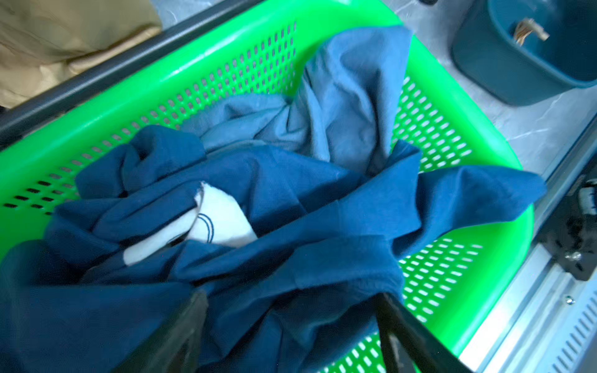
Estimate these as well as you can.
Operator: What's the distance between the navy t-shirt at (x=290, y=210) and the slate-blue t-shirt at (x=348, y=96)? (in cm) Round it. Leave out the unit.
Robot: 10
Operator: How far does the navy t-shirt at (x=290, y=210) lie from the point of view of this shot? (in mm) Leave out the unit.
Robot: 144
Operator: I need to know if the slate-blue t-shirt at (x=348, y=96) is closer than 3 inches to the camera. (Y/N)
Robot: N
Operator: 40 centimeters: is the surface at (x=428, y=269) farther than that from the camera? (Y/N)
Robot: N
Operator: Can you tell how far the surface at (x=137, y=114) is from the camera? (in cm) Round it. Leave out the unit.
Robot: 14
